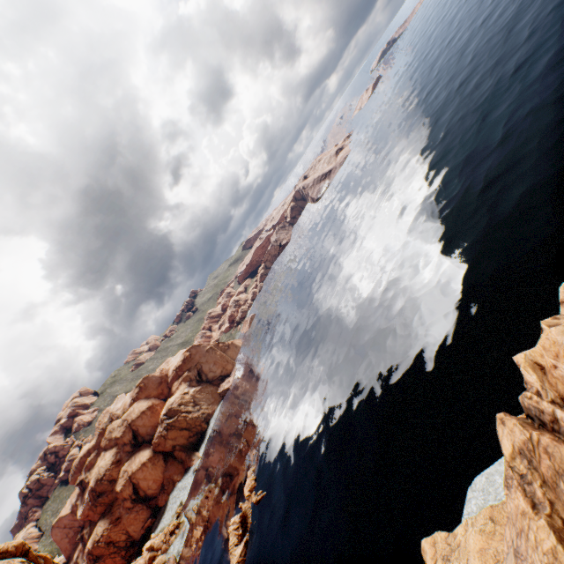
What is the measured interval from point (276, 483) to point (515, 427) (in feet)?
144

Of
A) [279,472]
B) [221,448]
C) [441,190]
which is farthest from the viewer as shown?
[221,448]

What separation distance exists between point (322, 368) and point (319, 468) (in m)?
16.9

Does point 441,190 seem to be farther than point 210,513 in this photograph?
No

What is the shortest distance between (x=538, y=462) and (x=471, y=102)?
231 feet

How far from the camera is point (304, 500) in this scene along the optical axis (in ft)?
126

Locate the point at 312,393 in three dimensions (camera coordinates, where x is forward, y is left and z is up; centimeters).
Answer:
(5125, -553, -2026)

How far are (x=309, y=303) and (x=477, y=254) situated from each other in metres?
45.9

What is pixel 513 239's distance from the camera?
31.8 m

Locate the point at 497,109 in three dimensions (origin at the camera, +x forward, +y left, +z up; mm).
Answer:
(48344, -36938, 29535)

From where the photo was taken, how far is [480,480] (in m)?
22.3

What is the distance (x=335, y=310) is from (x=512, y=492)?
48826 mm

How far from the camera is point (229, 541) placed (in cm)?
4522

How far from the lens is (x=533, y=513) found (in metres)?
10.2

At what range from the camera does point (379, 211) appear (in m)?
69.0

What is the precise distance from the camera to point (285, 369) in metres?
67.1

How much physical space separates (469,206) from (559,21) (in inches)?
1460

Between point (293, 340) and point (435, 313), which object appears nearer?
point (435, 313)

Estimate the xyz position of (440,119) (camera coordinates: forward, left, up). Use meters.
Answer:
(67.00, -37.58, 38.63)

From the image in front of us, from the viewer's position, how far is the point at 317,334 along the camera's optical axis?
2456 inches

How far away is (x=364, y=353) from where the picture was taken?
4422cm

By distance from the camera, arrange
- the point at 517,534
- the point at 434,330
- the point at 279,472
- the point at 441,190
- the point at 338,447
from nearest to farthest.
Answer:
the point at 517,534, the point at 434,330, the point at 338,447, the point at 279,472, the point at 441,190

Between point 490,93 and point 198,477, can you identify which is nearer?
point 490,93
